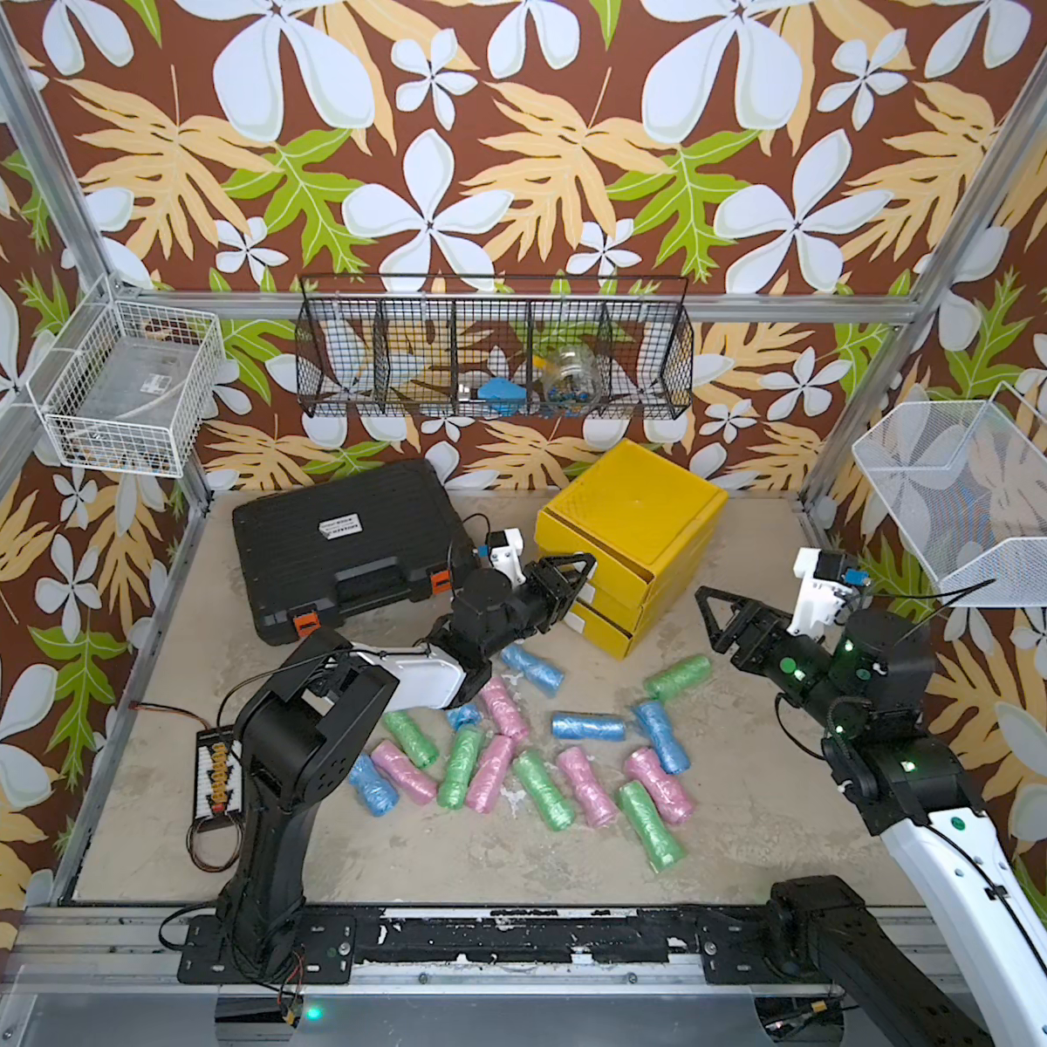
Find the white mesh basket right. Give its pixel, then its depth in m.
(995, 505), 0.830 m
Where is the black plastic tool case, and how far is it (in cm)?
(317, 557), 105.7 cm
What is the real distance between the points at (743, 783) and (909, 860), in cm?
40.5
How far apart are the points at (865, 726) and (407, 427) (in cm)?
85.1
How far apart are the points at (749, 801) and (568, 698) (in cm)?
28.0
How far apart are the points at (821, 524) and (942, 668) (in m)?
0.403
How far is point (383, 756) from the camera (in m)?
0.881
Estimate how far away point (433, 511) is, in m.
1.107
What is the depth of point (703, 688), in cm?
97.9
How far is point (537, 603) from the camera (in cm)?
81.5
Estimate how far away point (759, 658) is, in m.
0.640
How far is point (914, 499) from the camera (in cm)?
98.5
